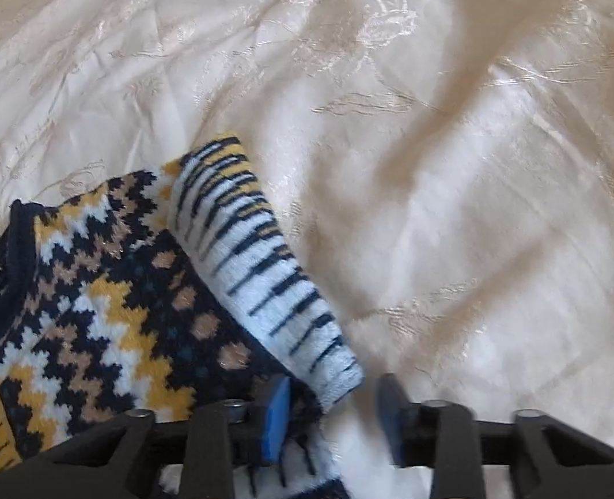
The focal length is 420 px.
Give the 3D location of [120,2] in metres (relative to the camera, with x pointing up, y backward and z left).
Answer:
(0.260, -0.366, 0.196)

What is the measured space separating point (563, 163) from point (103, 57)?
0.34m

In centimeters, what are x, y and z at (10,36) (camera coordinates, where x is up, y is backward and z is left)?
(38.1, -55.1, 52.0)

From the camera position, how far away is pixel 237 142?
0.21 m

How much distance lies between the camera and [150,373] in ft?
0.55

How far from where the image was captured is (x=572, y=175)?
0.16 m

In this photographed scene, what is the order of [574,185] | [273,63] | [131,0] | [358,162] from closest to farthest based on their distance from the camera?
[574,185] < [358,162] < [273,63] < [131,0]

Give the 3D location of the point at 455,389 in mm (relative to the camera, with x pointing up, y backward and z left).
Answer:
(-50, -143, -53)

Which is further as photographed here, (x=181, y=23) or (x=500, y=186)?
(x=181, y=23)

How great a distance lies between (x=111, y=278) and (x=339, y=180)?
0.12 m

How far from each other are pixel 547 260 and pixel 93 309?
0.21 meters

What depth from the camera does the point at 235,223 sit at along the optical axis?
0.586ft

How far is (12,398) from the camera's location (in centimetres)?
18.0

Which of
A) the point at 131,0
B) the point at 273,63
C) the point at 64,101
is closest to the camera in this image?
the point at 273,63

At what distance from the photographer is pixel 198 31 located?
0.29m

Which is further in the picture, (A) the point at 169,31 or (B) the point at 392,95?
(A) the point at 169,31

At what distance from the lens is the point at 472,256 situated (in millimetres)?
166

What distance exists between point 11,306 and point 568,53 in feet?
1.11

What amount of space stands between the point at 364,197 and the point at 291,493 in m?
0.12

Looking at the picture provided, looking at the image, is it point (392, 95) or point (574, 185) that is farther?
point (392, 95)

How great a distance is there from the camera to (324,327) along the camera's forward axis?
150 mm

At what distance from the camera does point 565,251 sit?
152 mm

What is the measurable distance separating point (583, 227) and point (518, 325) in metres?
0.05
